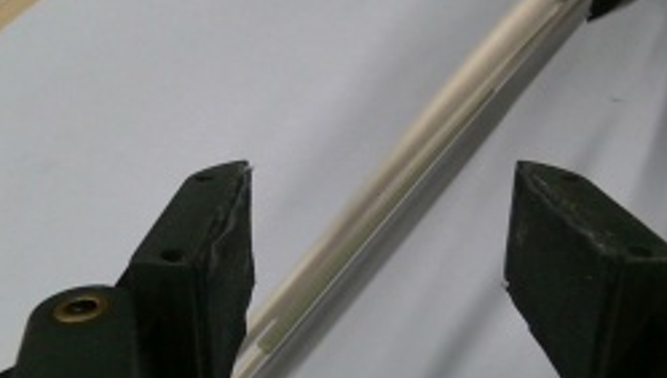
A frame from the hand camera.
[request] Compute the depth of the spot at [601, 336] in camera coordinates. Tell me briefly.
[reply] The depth is 3.1 in.
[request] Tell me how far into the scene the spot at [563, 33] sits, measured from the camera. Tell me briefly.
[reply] Somewhere near 11.5 in.
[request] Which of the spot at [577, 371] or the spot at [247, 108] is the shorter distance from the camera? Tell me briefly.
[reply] The closer one is the spot at [577, 371].
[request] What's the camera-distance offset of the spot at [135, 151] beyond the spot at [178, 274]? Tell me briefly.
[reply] Approximately 8.4 in.
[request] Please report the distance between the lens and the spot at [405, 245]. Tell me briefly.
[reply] Its depth is about 8.9 in.
